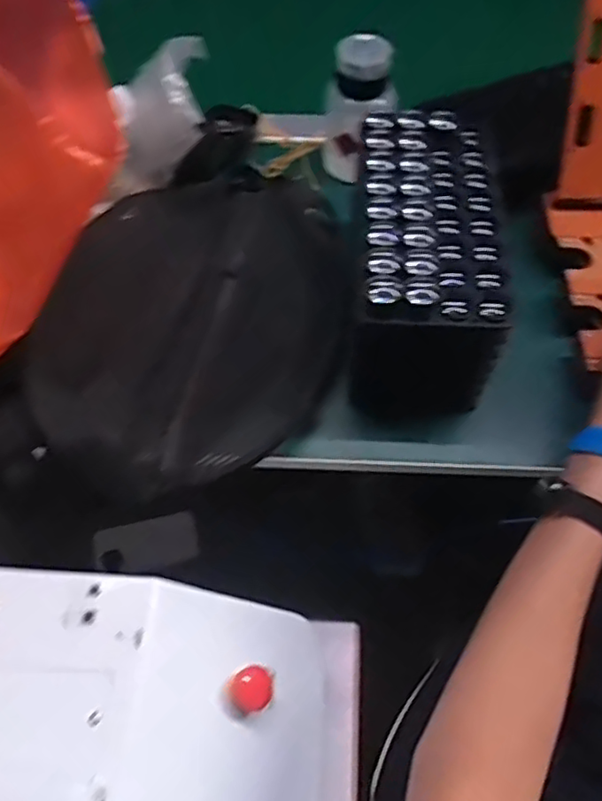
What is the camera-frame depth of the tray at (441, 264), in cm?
47.5
